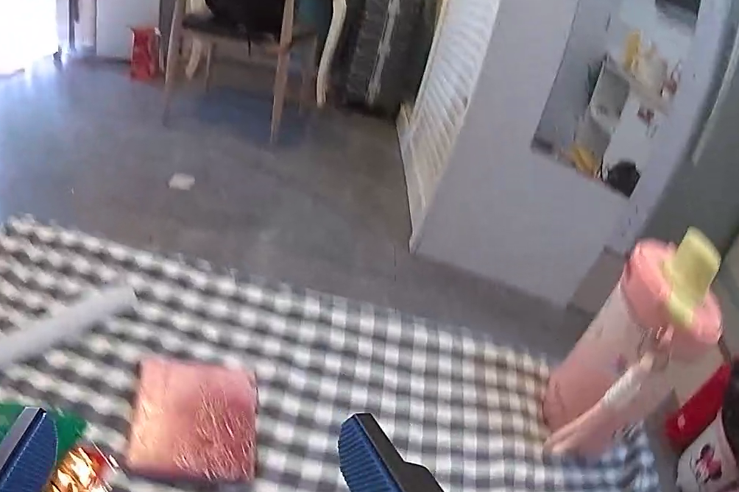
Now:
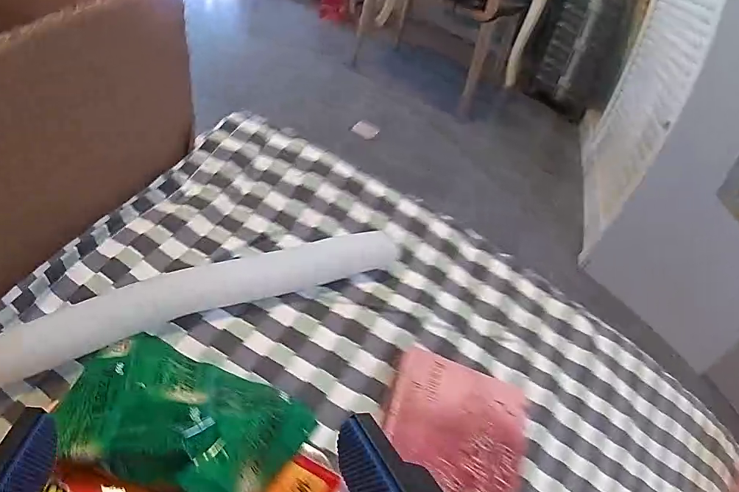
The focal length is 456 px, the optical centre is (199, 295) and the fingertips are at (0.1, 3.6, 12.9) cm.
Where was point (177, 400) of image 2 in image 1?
out of view
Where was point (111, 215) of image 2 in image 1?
out of view
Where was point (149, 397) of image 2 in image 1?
out of view
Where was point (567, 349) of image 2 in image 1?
[298, 329]
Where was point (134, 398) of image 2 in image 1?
out of view
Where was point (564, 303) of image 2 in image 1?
[292, 296]
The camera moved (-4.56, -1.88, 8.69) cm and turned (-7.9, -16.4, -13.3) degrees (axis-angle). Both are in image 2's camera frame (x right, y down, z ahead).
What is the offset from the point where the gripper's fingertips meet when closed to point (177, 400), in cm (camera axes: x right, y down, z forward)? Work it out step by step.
Match in image 1: out of view, so can't triangulate
Depth by eye ≈ 14.8 cm
Right of the camera = (x - centre x) × depth / focal length = (177 - 199) × 14.8 / 456 = -0.7 cm
Down from the camera = (y - centre y) × depth / focal length = (400 - 295) × 14.8 / 456 = 3.4 cm
From the fingertips = (right, down, depth) - fingertips = (-0.7, 3.4, 14.8) - (0.1, 3.6, 12.9) = (-0.8, -0.2, 1.9) cm
Would closing now pinch that exact spot? no
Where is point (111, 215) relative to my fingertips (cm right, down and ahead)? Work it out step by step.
Match in image 1: out of view, so can't triangulate
Depth by eye ≈ 20.9 cm
Right of the camera = (x - centre x) × depth / focal length = (111 - 199) × 20.9 / 456 = -4.0 cm
Down from the camera = (y - centre y) × depth / focal length = (215 - 295) × 20.9 / 456 = -3.7 cm
From the fingertips = (right, down, depth) - fingertips = (-4.0, -3.7, 20.9) - (0.1, 3.6, 12.9) = (-4.1, -7.3, 8.0) cm
Would closing now pinch that exact spot? no
